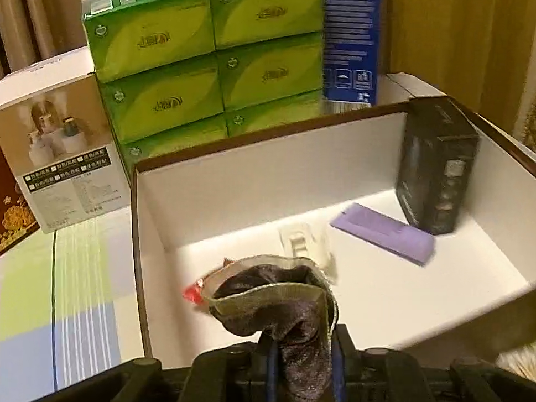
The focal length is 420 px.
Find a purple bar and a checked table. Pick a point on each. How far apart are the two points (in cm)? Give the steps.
Purple bar: pixel (384, 235), depth ~ 41.1 cm
Checked table: pixel (33, 318), depth ~ 36.2 cm
Difference across the image ~ 37.7 cm
Depth difference = 41.1 - 36.2 = 4.9 cm
Distance = sqrt(difference across the image**2 + depth difference**2) = sqrt(37.7**2 + 4.9**2) = 38.0 cm
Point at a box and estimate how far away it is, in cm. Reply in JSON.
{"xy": [459, 323], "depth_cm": 22.5}
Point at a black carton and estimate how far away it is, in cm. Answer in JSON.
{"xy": [437, 174], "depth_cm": 37.2}
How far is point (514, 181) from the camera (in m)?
0.364
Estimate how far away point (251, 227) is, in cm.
44.6
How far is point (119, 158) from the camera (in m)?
0.436
